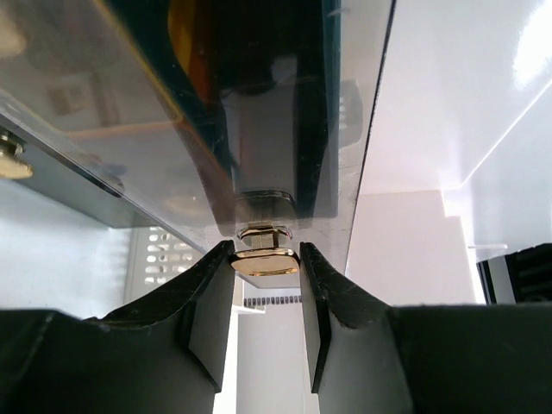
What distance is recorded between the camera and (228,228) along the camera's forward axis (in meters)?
0.133

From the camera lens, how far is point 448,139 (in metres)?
0.623

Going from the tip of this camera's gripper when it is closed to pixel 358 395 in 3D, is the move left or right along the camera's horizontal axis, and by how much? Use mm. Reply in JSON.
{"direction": "right", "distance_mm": 19}

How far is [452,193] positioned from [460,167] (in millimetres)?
159

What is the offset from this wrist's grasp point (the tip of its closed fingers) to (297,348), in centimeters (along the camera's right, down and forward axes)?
(4.9, 30.3, 63.4)

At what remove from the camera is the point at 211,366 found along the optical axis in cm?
10.4

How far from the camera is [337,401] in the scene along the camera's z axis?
0.073 metres

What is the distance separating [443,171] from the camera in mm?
750

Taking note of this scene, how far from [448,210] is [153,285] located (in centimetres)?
90.7

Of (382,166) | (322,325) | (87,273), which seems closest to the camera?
(322,325)

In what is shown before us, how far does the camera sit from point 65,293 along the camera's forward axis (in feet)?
0.935

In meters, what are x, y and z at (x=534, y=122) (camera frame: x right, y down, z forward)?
(0.442, -0.154, 0.577)

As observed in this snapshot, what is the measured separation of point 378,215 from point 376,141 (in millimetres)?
276

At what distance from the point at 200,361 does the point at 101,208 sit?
0.825 ft

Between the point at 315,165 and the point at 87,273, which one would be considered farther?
the point at 87,273

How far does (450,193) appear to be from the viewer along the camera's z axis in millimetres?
874

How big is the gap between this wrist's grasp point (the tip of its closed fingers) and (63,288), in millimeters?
227

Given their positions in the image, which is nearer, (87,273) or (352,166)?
(352,166)

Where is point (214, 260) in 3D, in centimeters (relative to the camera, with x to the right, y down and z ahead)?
(-2.3, 1.7, 11.9)

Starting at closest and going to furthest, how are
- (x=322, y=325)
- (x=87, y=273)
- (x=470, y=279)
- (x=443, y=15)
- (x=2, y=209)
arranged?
1. (x=322, y=325)
2. (x=2, y=209)
3. (x=87, y=273)
4. (x=443, y=15)
5. (x=470, y=279)

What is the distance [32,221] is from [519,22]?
0.538 meters

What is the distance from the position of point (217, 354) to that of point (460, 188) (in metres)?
0.879

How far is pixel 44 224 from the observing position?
0.269 m

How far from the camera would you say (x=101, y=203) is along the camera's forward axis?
0.938 ft

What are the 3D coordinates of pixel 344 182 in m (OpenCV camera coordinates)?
(0.020, -0.009, 0.103)

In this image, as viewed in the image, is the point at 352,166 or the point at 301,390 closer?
the point at 352,166

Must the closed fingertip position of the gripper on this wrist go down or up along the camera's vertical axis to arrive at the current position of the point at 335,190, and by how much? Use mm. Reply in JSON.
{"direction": "up", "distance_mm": 23}
